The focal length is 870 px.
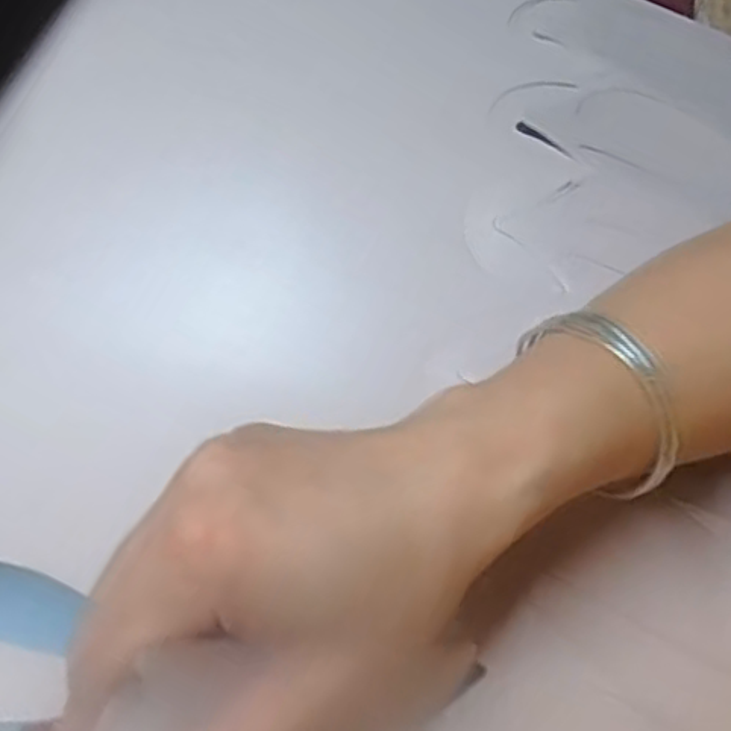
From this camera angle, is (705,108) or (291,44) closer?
(705,108)

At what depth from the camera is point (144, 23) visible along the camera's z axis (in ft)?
1.747

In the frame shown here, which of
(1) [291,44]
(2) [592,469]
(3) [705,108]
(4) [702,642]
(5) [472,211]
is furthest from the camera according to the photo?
(1) [291,44]

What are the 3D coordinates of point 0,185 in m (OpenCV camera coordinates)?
(-0.220, -0.111, 0.550)

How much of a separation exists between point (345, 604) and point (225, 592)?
0.092 ft

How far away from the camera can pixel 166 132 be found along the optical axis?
55.8cm

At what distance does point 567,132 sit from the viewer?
0.430 meters

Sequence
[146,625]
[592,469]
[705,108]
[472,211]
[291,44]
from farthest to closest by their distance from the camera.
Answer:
1. [291,44]
2. [705,108]
3. [472,211]
4. [592,469]
5. [146,625]

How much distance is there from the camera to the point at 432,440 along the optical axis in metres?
0.243

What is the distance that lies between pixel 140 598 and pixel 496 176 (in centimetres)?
28.0

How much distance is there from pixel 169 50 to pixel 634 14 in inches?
11.36

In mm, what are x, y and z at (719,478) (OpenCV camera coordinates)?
(136, 43, 332)

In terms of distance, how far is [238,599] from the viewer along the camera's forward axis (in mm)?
211

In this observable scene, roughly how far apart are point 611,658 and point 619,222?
204 millimetres

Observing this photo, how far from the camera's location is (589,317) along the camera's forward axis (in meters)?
0.275

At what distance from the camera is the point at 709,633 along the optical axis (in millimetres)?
301

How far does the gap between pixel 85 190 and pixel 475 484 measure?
415 mm

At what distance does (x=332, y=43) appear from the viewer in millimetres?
521

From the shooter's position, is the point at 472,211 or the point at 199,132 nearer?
the point at 472,211

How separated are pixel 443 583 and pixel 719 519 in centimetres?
15.1

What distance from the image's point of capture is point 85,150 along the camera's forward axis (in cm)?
55.7

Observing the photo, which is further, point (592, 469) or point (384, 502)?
point (592, 469)

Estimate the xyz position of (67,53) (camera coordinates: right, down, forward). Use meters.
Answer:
(-0.182, -0.191, 0.537)
